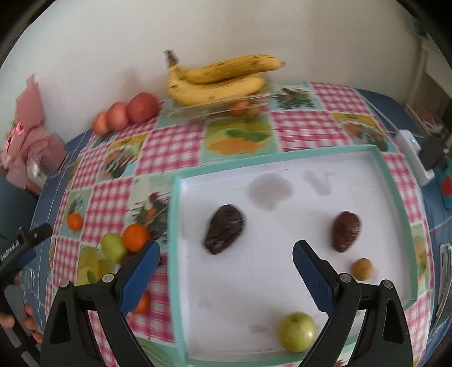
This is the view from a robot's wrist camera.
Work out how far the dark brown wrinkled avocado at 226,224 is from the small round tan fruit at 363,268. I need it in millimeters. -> 153 millimeters
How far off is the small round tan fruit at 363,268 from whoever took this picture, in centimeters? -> 12.3 centimeters
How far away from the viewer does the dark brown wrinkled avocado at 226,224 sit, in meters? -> 0.167 meters
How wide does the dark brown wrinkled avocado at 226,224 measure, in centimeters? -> 3.2 centimeters
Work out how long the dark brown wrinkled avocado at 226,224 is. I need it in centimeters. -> 5.1 centimeters
